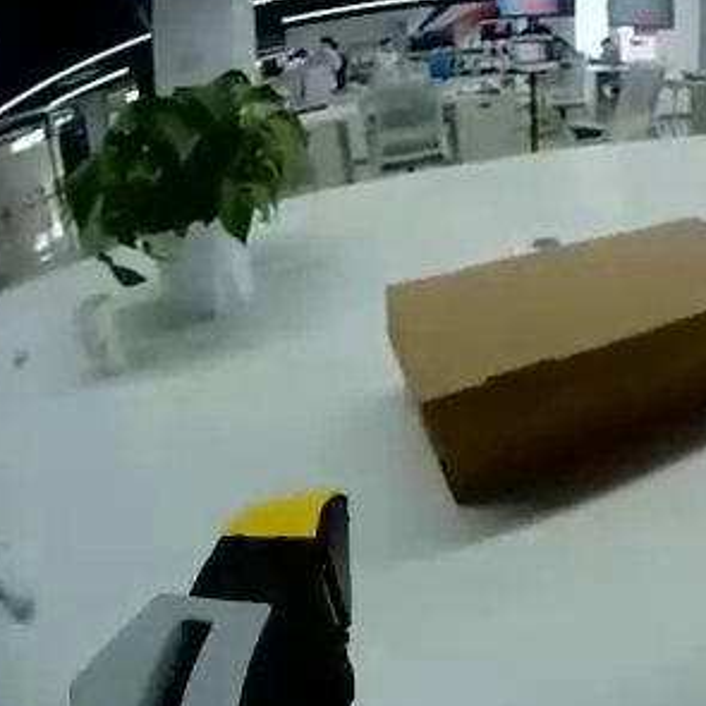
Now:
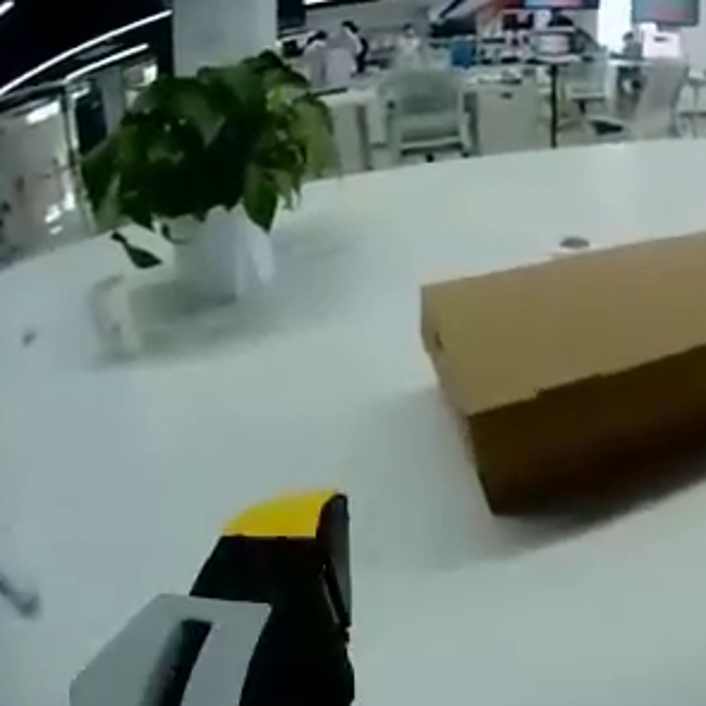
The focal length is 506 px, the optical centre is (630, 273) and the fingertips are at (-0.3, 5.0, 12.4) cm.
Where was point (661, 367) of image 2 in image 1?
[613, 351]
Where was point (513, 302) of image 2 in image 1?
[473, 297]
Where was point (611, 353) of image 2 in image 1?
[564, 339]
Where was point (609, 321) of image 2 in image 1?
[564, 310]
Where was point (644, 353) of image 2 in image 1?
[596, 338]
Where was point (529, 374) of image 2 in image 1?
[484, 363]
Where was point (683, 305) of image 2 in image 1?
[638, 292]
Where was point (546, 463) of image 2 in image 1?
[510, 449]
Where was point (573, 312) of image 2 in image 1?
[530, 303]
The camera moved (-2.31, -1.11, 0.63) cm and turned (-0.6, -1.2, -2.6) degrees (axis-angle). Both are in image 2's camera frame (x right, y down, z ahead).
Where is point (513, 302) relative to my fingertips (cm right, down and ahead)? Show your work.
Match in image 1: (473, 297)
Lens distortion: too large to triangulate
Depth ≈ 34.2 cm
Right of the camera ≈ -8.1 cm
Down from the camera ≈ 2.1 cm
Offset = (right, down, depth) − fingertips = (-8.1, 2.1, 34.2) − (-0.3, 5.0, 12.4) = (-7.8, -2.9, 21.8) cm
Would closing now pinch that exact spot? no
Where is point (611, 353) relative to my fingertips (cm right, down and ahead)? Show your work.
Match in image 1: (564, 339)
Lens distortion: small
Without the rotation = (564, 339) rotated by (0.6, 1.2, 2.6) degrees = (572, 331)
Parallax in x = 572 − 611 = -39 px
Pixels from centre = 572 − 630 = -58 px
Depth = (focal length × move right − pixels from centre × move ahead) / parallax = (506 × (-2.31) − (-58) × 0.63) / (-39) = (-1168.86 − (-36.54)) / (-39) = -1132.32 / (-39) = 29.0 cm
Right of the camera = (x − centre x) × depth / focal length = (611 − 630) × 29.0 / 506 = -1.1 cm
Down from the camera = (y − centre y) × depth / focal length = (353 − 273) × 29.0 / 506 = 4.6 cm
Offset = (right, down, depth) − fingertips = (-1.1, 4.6, 29.0) − (-0.3, 5.0, 12.4) = (-0.8, -0.4, 16.6) cm
Would closing now pinch that exact spot? no
